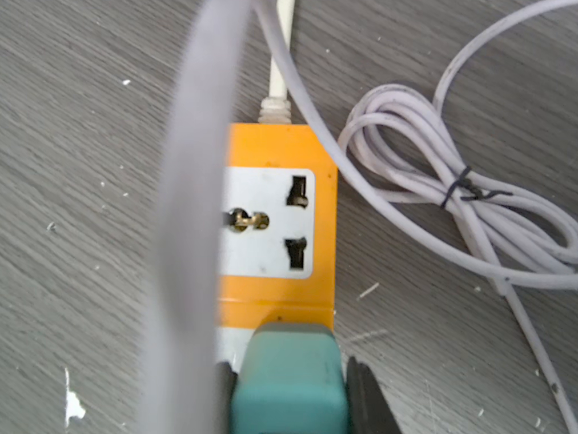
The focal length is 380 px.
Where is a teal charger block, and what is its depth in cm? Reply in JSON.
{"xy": [289, 400], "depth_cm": 6.9}
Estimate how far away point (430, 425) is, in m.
0.15
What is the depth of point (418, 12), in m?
0.16
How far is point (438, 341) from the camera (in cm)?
14.9
